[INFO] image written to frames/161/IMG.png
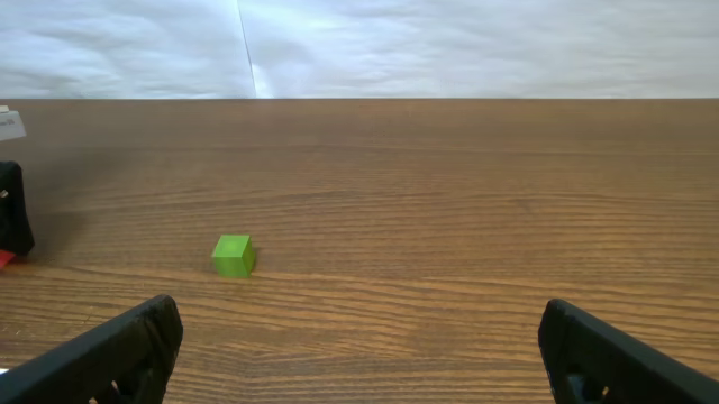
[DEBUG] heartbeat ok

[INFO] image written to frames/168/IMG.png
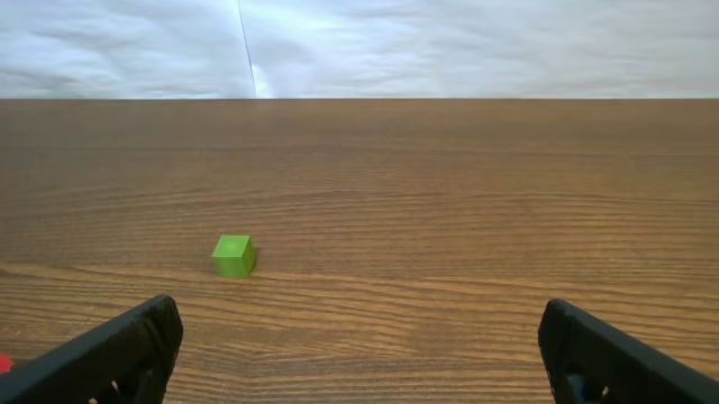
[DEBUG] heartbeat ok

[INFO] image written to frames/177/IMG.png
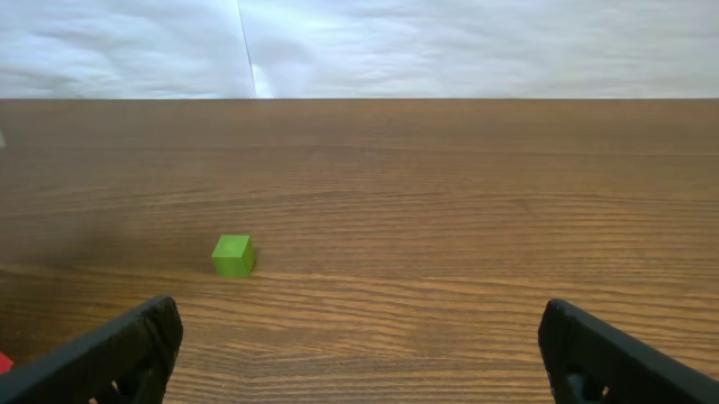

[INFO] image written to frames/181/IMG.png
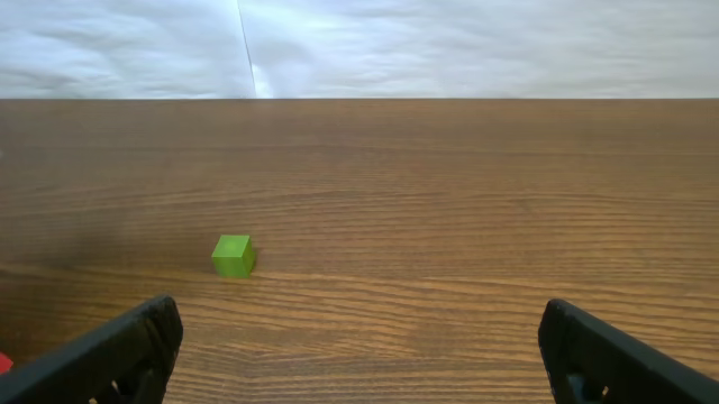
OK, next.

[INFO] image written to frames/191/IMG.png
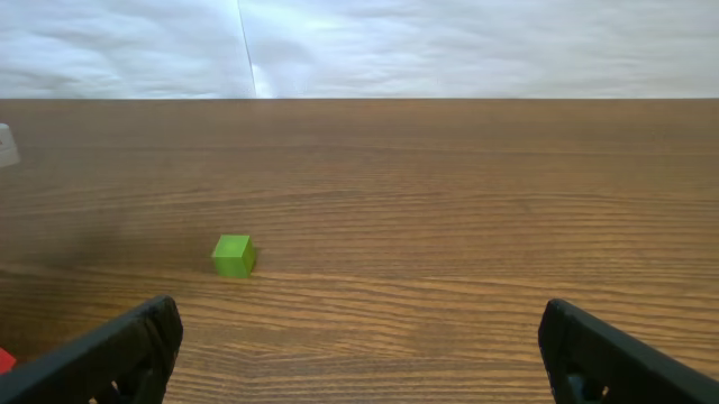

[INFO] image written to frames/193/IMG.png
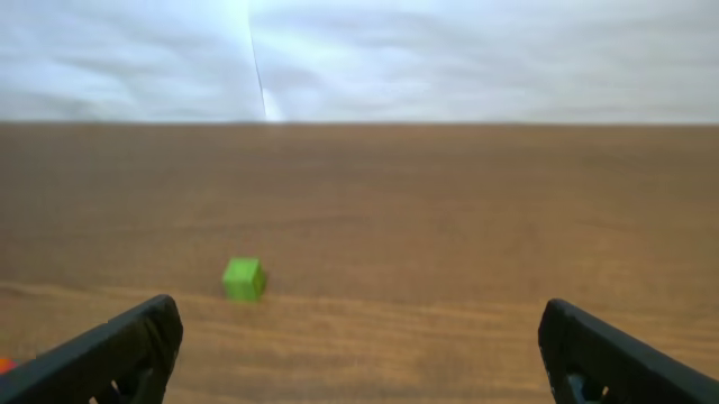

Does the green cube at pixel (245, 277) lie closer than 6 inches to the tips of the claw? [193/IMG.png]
No
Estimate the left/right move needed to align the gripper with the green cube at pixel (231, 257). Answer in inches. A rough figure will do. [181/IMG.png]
Left by 4 inches
